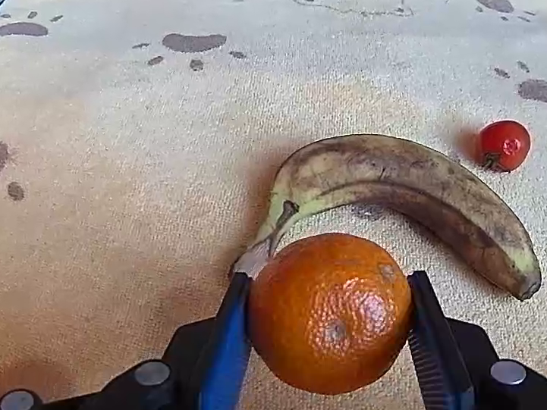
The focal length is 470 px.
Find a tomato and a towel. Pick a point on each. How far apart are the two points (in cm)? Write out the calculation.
Tomato: pixel (503, 145), depth ≈ 22.5 cm
Towel: pixel (92, 151), depth ≈ 20.6 cm
Difference across the image ≈ 20.3 cm
Depth difference = 22.5 − 20.6 = 1.9 cm
Total distance = √(difference across the image² + depth difference²) = √(20.3² + 1.9²) = 20.4 cm
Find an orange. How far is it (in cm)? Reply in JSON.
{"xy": [331, 314], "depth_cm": 9.7}
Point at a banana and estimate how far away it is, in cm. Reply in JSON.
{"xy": [403, 196], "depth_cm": 19.3}
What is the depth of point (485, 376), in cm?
7.5
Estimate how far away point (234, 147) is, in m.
0.22
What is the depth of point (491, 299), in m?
0.18
